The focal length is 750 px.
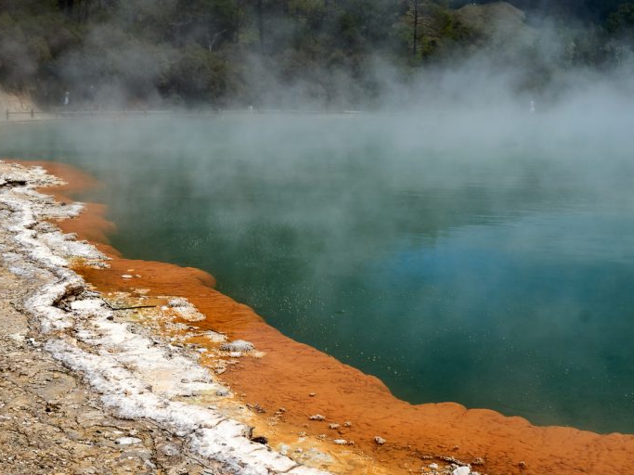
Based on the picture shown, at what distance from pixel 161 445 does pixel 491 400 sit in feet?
8.15

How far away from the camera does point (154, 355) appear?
17.1 ft

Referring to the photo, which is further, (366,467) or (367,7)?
(367,7)

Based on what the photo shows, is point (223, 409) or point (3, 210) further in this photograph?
point (3, 210)

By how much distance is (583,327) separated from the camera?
683 cm

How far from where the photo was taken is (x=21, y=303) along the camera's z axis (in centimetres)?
593

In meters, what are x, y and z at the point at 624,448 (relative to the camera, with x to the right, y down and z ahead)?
(1.82, 1.25, 4.43)

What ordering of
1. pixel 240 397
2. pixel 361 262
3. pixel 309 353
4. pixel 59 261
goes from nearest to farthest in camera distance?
pixel 240 397 → pixel 309 353 → pixel 59 261 → pixel 361 262

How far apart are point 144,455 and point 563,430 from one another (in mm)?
2561

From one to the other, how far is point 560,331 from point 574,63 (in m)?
47.7

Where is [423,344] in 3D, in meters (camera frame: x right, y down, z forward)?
(0.90, 0.90, 6.33)

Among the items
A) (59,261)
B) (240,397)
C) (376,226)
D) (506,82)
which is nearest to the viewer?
(240,397)

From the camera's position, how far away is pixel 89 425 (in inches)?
160

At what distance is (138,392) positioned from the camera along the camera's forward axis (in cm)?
451

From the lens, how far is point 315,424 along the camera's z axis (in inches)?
175

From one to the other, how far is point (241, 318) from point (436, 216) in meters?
6.21

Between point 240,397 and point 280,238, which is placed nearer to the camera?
point 240,397

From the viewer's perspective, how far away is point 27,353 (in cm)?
495

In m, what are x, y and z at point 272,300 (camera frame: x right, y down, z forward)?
(-0.44, 0.62, 7.48)

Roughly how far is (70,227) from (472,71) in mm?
43758

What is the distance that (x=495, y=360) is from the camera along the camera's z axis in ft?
19.7

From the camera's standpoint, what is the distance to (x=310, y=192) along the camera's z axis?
1456cm

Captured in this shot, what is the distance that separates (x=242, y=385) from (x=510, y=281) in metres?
4.26
